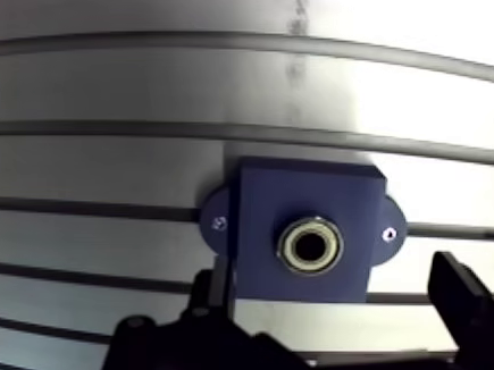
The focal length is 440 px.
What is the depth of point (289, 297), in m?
0.239
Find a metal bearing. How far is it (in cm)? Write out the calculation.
Position in the image: (309, 251)
Edges: (278, 246), (342, 246)
Span in the image = 342 - 278 = 64 px
Real span ~ 3.3 cm
Distance = focal length * real span / span in the image = 440 * 3.3 / 64 = 22.7 cm
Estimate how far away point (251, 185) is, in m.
0.216
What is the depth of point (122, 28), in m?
0.209
